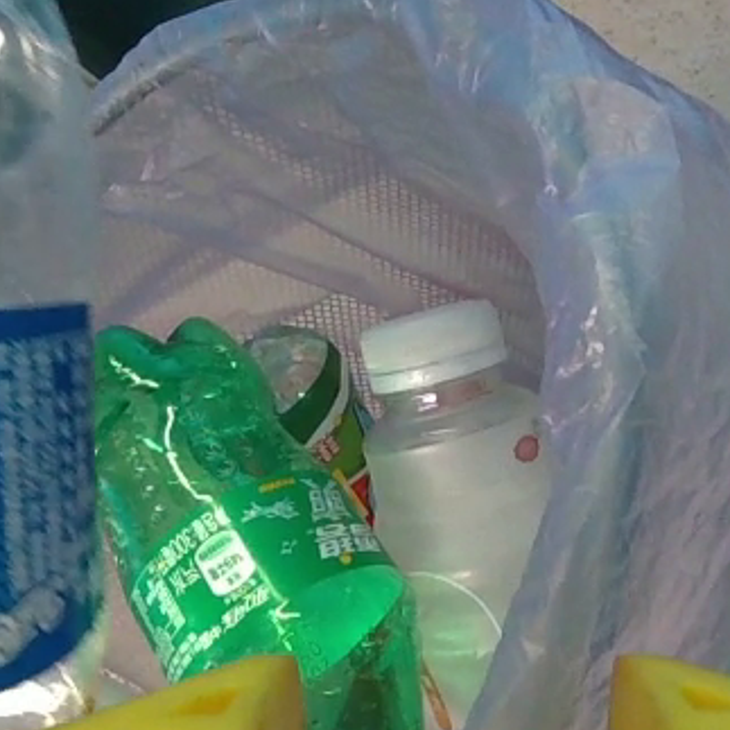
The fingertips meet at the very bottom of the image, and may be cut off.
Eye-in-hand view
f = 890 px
How far is the green bottle at [247, 543] laterally from where the fingertips are?
Answer: 4.7 cm left
In this picture, how far from the camera is the green bottle at [247, 543]?
Answer: 20.5 cm
What about the white-capped bottle at [450, 455], within 10 cm of the jaw tips? True or false?
Answer: False
